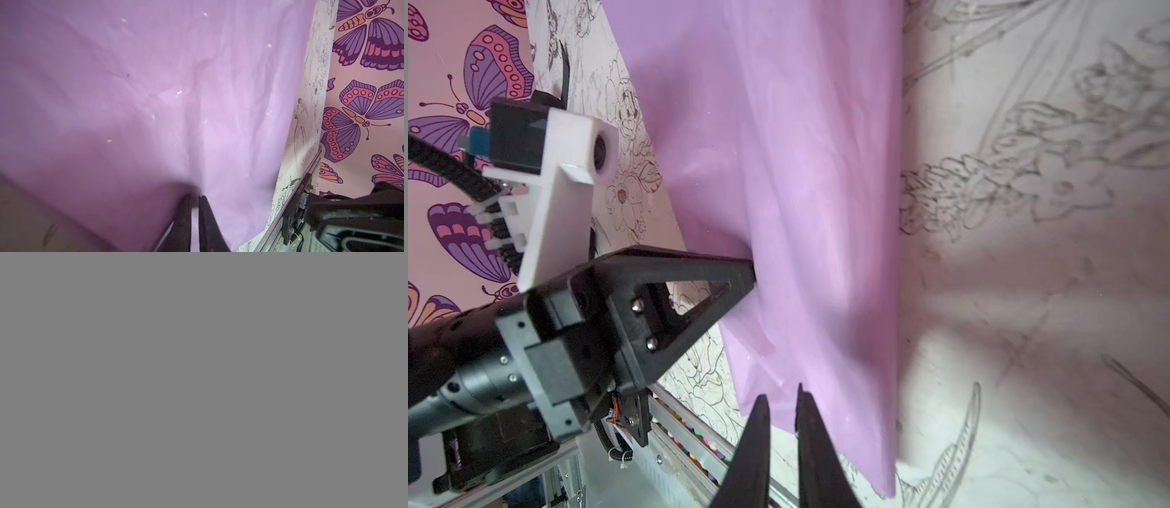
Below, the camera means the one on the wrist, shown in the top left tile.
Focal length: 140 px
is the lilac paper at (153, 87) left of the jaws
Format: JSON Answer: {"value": true}
